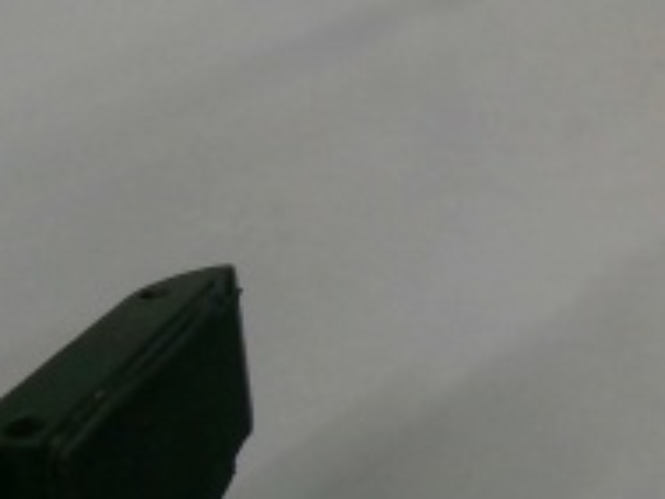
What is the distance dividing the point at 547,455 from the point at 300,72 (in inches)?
4.02

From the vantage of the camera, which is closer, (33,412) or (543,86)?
(33,412)

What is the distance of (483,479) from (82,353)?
3.01 inches

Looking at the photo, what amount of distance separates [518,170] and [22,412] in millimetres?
119

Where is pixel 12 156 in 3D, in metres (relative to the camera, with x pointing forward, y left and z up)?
(0.169, 0.062, 0.019)

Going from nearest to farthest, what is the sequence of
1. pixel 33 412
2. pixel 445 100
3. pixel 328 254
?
pixel 33 412
pixel 328 254
pixel 445 100

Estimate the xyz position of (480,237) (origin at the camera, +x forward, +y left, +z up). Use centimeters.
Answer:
(15.4, -3.0, 0.3)

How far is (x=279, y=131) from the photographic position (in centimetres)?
17.1

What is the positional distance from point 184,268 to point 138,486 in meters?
0.083

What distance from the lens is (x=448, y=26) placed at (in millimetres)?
188

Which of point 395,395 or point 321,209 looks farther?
point 321,209

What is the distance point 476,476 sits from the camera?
12.8 centimetres

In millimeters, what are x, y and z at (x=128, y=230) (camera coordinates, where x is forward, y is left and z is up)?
(158, 38, 4)

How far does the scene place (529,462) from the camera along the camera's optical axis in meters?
0.129

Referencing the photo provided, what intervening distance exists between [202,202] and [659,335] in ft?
0.311

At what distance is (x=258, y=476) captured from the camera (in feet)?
0.430

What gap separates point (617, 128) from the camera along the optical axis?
0.169m

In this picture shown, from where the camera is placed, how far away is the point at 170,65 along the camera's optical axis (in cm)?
18.2

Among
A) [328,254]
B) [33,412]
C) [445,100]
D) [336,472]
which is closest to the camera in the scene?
[33,412]

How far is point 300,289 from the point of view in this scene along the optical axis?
150mm

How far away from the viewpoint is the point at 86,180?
0.165 m
